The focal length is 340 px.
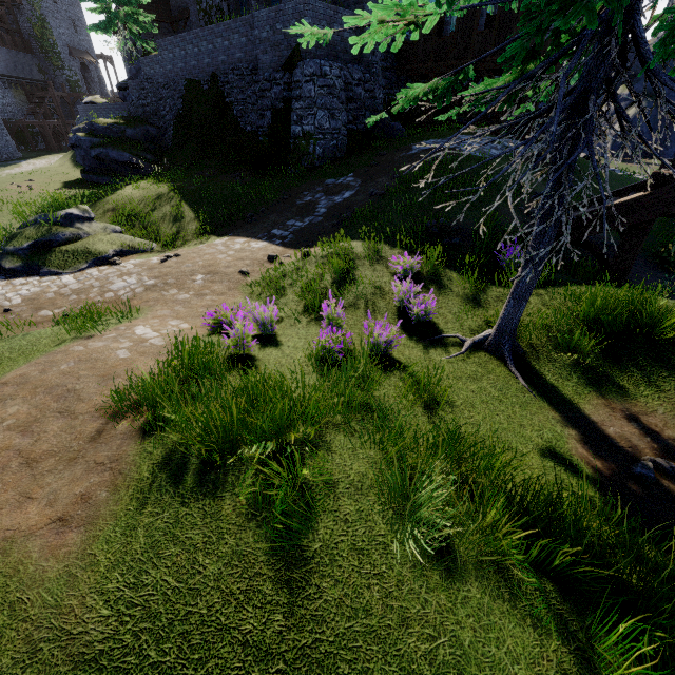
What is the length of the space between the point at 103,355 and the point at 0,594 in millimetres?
3365

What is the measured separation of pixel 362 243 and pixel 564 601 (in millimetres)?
7208

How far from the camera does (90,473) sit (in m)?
3.24

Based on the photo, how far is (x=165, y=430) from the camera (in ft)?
11.8

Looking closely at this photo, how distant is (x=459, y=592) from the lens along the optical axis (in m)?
2.47

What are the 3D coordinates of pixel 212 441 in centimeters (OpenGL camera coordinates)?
(-121, -101, -327)

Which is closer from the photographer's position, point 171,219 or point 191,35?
point 171,219

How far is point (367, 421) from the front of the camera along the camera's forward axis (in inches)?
155

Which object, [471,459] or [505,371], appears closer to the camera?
[471,459]

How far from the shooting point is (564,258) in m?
8.30

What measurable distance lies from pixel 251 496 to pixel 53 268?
11106 millimetres

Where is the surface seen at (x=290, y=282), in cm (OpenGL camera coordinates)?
(-114, 134, -820)

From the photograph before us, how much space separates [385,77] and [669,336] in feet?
62.4

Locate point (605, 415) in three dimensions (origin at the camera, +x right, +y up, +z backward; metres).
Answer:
(3.43, -0.99, -4.32)

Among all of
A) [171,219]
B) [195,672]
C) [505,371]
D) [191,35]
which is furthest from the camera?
[191,35]

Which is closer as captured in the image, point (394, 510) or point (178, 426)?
point (394, 510)

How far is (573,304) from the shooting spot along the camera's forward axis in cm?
545

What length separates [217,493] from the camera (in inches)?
117

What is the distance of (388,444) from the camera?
349 centimetres

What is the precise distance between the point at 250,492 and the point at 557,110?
3934 millimetres

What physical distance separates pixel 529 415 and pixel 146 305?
317 inches

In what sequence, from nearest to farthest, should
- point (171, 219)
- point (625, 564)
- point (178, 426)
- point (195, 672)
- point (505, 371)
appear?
1. point (195, 672)
2. point (625, 564)
3. point (178, 426)
4. point (505, 371)
5. point (171, 219)

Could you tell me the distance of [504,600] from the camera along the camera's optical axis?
2441 millimetres
